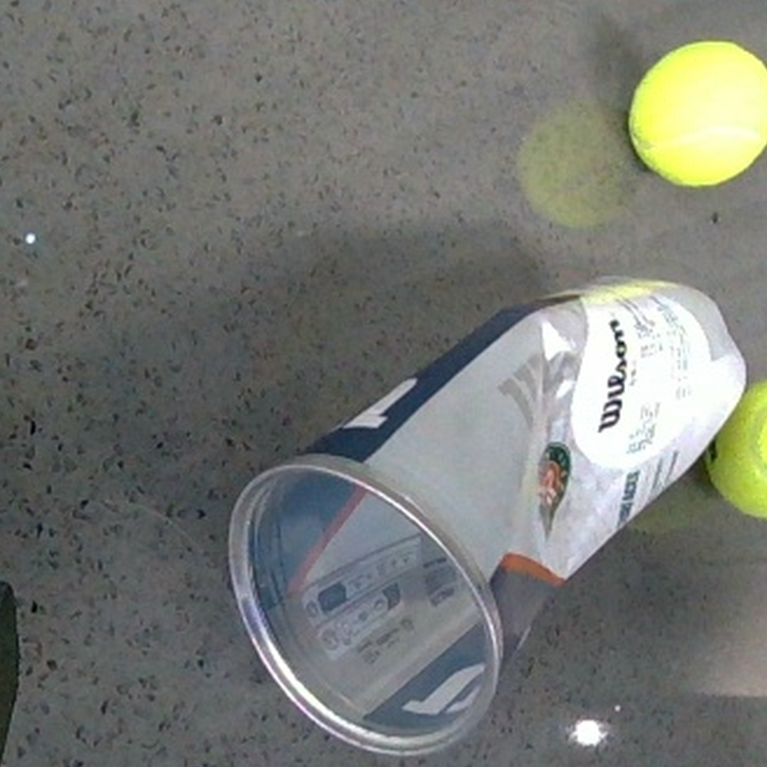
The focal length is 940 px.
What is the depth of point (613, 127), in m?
0.464
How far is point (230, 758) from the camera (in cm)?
23.3
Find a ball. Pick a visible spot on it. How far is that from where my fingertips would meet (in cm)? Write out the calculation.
Where the fingertips would meet: at (387, 626), depth ~ 10.2 cm
Ball: at (705, 111), depth ~ 43.1 cm
Forward = object depth - fingertip depth = 43.1 - 10.2 = 32.9 cm
Right of the fingertips ~ 17.6 cm
Down from the fingertips ~ -16.9 cm
Total distance = sqrt(forward**2 + right**2 + down**2) = sqrt(32.9**2 + 17.6**2 + (-16.9)**2) = 41.0 cm
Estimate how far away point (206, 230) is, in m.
0.256
